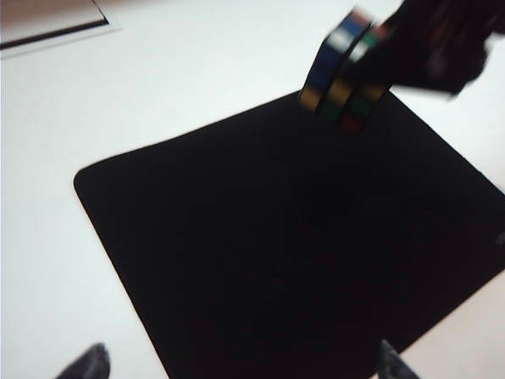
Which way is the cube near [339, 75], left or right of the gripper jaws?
Right.

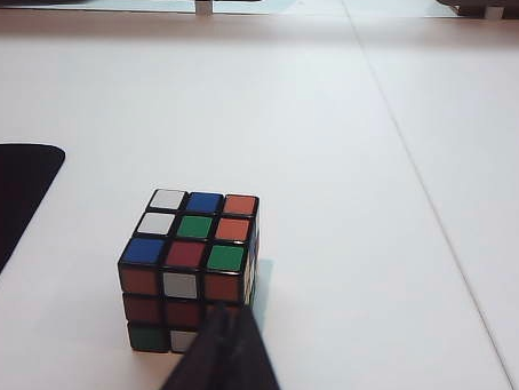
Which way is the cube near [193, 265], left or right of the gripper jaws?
Left.

